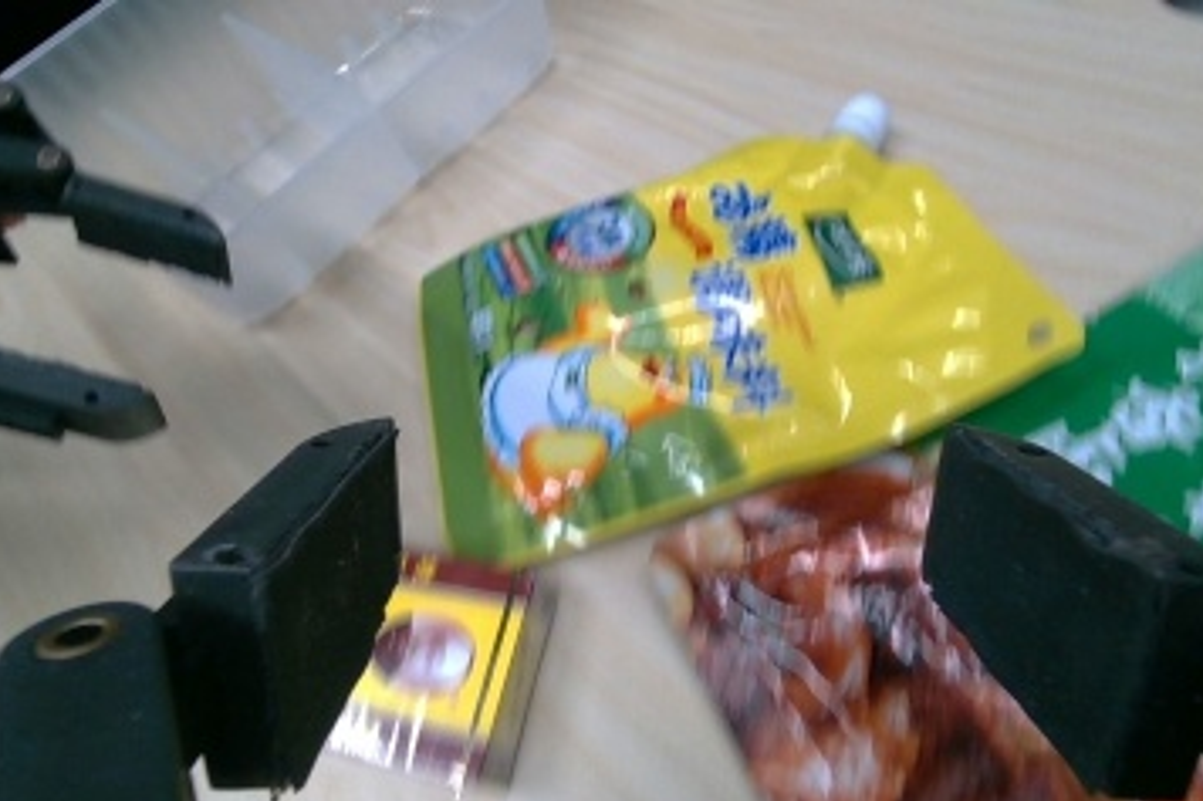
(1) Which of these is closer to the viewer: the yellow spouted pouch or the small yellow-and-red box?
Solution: small yellow-and-red box
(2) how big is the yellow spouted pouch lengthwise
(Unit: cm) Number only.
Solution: 20.0
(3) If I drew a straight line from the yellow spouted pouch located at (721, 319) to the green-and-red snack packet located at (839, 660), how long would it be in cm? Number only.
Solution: 11.4
